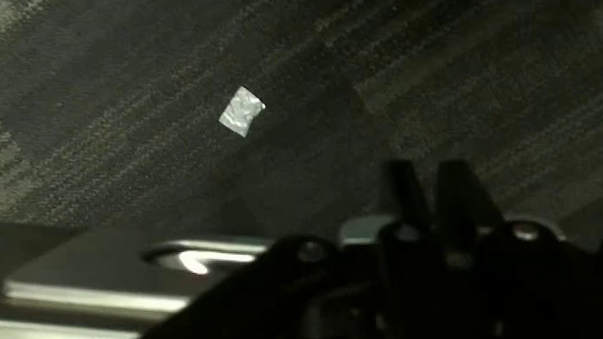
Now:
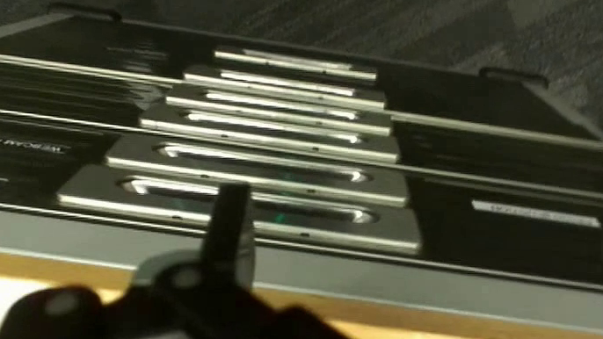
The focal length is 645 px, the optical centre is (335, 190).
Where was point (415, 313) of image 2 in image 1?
out of view
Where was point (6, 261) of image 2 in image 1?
out of view
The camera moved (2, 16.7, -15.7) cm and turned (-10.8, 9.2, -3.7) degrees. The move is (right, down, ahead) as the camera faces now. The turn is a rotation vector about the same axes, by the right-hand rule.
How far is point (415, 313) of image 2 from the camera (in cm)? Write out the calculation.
Same point in image 1: out of view, so can't triangulate
Depth ≈ 33.8 cm
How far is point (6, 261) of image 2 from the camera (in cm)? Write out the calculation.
Same point in image 1: out of view, so can't triangulate
Depth ≈ 32.0 cm
